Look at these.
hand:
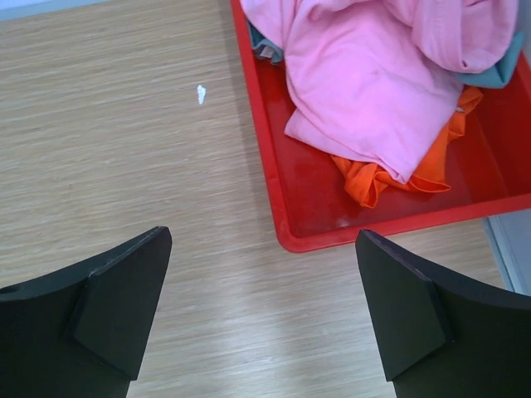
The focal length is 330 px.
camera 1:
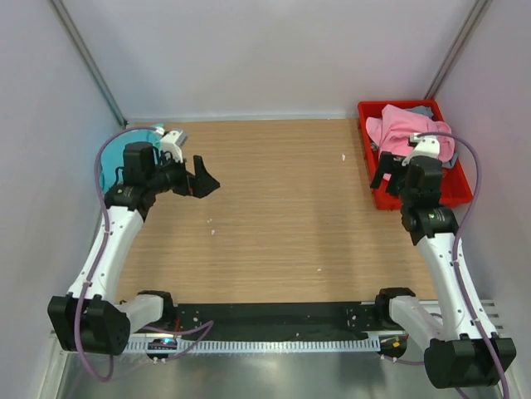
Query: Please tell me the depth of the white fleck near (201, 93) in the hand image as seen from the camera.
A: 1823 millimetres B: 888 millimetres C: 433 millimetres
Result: C
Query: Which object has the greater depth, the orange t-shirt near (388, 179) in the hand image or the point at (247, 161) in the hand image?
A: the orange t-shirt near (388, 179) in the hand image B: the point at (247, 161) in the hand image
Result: B
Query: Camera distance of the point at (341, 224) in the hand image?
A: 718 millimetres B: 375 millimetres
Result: B
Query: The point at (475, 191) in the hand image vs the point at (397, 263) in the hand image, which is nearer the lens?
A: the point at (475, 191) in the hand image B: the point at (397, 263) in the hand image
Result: B
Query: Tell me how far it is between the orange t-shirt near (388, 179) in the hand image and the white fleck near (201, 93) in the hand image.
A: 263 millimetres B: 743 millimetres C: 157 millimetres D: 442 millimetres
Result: A
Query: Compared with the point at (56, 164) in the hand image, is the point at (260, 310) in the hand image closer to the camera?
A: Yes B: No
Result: A
